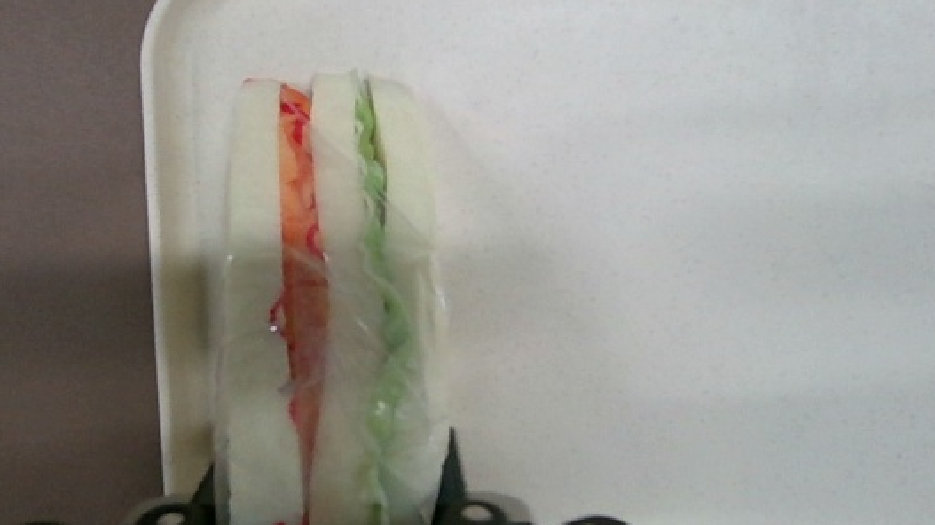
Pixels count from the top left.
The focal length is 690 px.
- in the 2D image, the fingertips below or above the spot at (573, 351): below
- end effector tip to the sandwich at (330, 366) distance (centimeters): 3.9
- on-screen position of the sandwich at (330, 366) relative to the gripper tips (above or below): above
